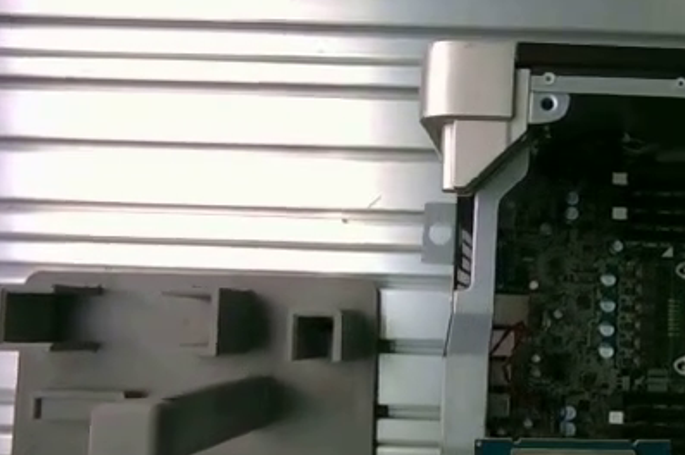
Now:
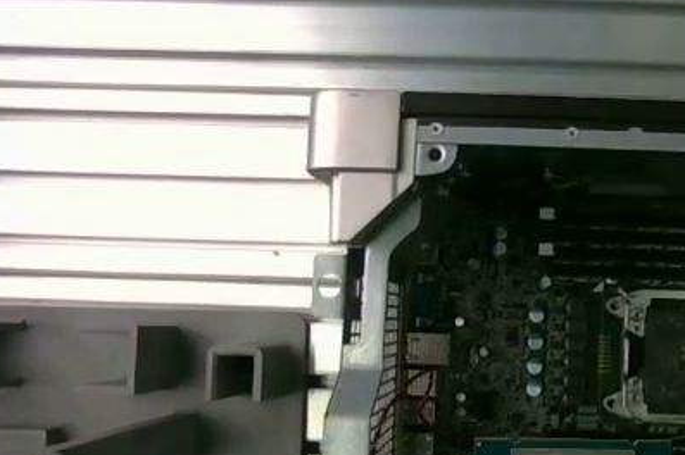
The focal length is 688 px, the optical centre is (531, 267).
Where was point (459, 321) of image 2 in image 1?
[534, 284]
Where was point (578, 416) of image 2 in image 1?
[649, 378]
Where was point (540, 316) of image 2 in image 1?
[612, 280]
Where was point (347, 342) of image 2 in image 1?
[456, 288]
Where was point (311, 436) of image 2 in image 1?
[382, 400]
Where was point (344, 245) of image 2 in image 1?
[455, 193]
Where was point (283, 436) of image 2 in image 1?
[355, 400]
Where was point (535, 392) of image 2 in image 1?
[607, 353]
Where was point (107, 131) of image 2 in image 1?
[179, 101]
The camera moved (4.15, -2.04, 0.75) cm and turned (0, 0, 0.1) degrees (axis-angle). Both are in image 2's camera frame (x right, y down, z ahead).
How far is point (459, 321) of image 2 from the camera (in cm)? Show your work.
Match in image 1: (534, 284)
Lens distortion: small
With the camera's turn undone = (534, 284) rotated by (0, 0, -0.1) degrees = (534, 284)
Shift in x = 534 - 459 = 75 px
Pixels from centre = 534 - 531 = 3 px
Depth = (focal length * move right - pixels from centre * move ahead) / shift = (688 * 4.15 - 3 * 0.75) / 75 = (2855.2 - 2.25) / 75 = 2852.95 / 75 = 38.0 cm
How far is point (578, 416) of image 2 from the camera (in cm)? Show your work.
Match in image 1: (649, 378)
Lens distortion: small
With the camera's turn undone = (649, 378) rotated by (0, 0, -0.1) degrees = (649, 378)
Shift in x = 649 - 578 = 71 px
Pixels from centre = 649 - 531 = 118 px
Depth = (focal length * move right - pixels from centre * move ahead) / shift = (688 * 4.15 - 118 * 0.75) / 71 = (2855.2 - 88.5) / 71 = 2766.7 / 71 = 39.0 cm
